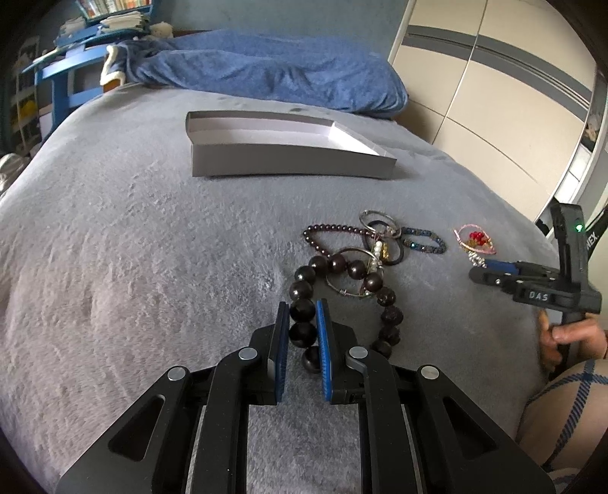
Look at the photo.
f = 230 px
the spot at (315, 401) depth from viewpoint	0.100 m.
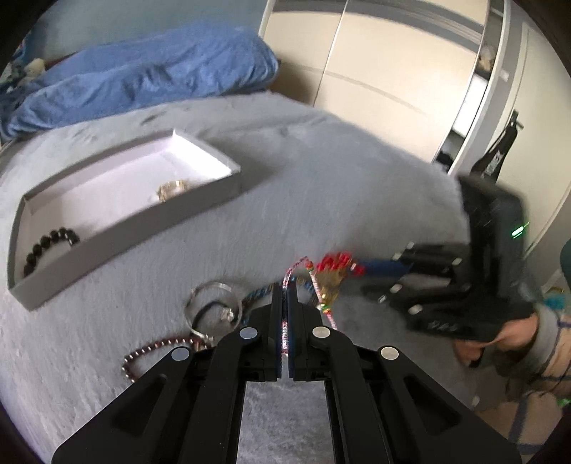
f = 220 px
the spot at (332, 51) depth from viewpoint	1.049 m.
